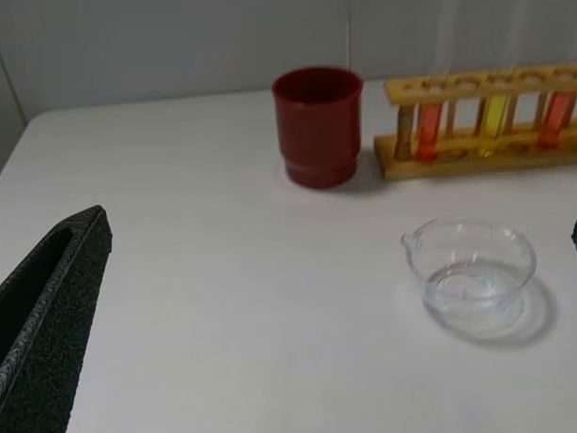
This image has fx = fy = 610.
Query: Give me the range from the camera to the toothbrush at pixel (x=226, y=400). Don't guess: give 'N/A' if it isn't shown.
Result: N/A
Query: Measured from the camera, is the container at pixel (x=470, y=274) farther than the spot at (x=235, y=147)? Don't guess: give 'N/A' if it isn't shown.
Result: no
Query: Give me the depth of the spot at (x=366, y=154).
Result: 607 mm
